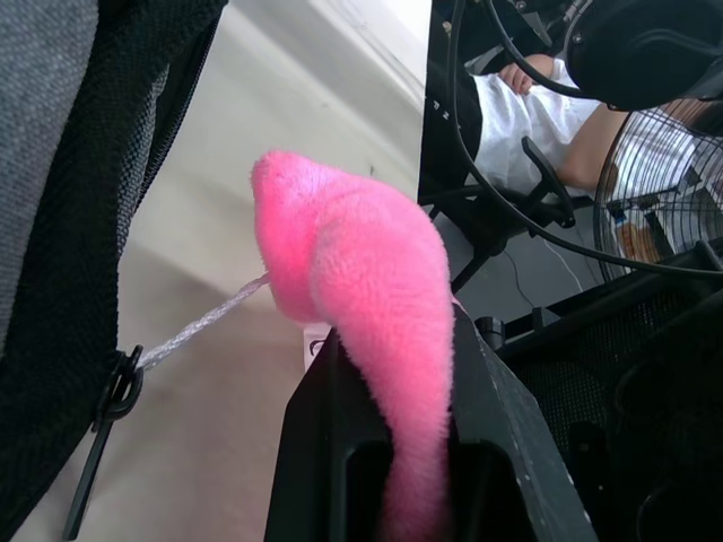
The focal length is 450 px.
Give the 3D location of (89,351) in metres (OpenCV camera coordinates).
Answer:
(-0.053, 0.016, 0.086)

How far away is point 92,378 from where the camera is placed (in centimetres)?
8.8

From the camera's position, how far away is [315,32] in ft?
0.871

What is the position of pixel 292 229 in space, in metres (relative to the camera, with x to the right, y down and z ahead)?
(-0.012, -0.007, 0.078)

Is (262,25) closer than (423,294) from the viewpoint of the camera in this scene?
No

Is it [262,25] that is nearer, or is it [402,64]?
[262,25]

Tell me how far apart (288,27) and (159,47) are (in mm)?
185

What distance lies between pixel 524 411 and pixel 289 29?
24.8cm

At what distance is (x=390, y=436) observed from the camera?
0.058 metres

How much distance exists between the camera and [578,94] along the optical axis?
25.9 cm

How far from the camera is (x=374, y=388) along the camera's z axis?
0.199 ft

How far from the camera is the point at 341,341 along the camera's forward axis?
0.221 ft

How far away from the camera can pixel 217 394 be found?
122 mm

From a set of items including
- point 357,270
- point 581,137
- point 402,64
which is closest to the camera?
point 357,270

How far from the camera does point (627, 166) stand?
1.023 m

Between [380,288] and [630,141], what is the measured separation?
1144mm

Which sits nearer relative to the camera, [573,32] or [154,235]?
[154,235]

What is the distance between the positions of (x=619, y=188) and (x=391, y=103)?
970mm

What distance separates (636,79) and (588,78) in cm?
2.3

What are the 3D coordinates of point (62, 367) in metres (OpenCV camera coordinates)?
(-0.056, 0.018, 0.082)

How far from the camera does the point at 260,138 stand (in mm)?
192

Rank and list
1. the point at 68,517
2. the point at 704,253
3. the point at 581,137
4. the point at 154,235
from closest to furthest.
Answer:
the point at 68,517 < the point at 154,235 < the point at 704,253 < the point at 581,137

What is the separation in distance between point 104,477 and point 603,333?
53.7cm
